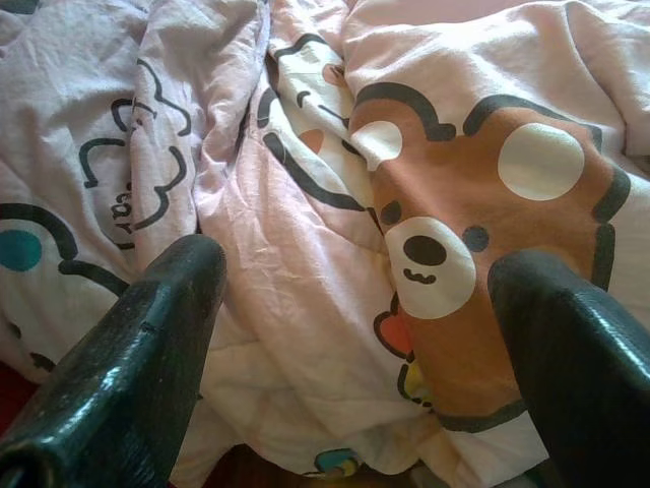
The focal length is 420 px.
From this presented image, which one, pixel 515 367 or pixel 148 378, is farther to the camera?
pixel 515 367

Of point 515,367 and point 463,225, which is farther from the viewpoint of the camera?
point 463,225

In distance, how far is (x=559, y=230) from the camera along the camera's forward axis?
0.668ft

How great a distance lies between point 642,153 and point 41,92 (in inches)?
13.29

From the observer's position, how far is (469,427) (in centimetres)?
22.0

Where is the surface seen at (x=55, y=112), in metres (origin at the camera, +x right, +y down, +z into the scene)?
(-0.159, -0.078, 0.241)

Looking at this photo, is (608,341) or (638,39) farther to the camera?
(638,39)

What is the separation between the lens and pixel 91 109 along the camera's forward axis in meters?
0.253

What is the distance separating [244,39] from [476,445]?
0.316 metres

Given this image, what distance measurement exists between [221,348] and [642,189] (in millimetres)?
247

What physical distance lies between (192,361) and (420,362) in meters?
0.172

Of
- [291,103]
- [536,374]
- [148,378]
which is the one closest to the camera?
[148,378]

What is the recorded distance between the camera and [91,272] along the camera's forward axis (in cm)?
25.1

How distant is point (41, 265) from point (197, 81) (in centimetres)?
15.7

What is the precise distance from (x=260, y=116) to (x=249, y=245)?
101 millimetres

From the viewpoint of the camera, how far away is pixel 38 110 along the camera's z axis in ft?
0.781

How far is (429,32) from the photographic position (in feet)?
0.860

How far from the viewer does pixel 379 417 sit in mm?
253

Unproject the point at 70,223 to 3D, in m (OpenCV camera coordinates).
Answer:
(-0.152, -0.012, 0.245)

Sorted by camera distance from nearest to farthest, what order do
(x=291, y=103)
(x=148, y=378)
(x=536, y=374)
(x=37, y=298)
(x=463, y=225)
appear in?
(x=148, y=378)
(x=536, y=374)
(x=463, y=225)
(x=37, y=298)
(x=291, y=103)

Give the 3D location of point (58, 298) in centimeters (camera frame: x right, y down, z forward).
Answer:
(-16.5, 3.4, 25.3)

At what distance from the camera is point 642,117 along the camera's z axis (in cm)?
21.1

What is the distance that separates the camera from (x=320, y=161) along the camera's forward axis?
0.878 ft
